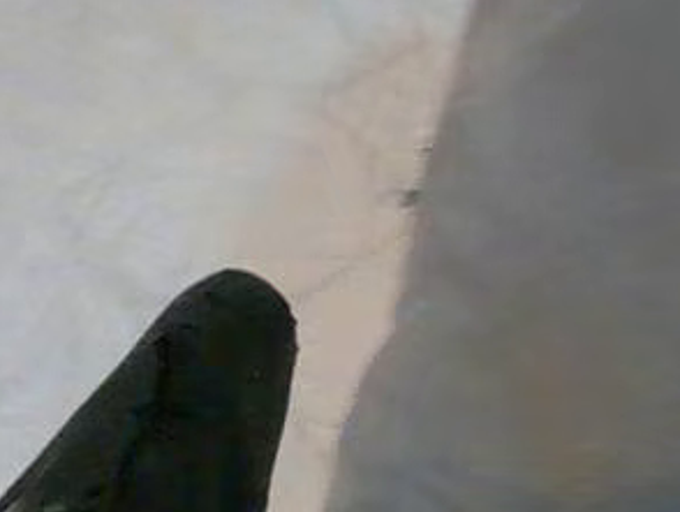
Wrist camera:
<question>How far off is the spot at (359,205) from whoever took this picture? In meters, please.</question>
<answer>It's roughly 0.322 m from the lens.</answer>
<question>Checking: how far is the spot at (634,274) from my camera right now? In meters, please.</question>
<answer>Close to 0.157 m.</answer>
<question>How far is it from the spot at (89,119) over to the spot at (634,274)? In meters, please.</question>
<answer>About 0.285 m apart.</answer>
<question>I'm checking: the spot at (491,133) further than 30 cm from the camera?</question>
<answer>no</answer>
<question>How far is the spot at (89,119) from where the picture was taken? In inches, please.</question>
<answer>Close to 15.5 in.</answer>
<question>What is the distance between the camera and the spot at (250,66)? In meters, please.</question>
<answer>0.397 m.</answer>
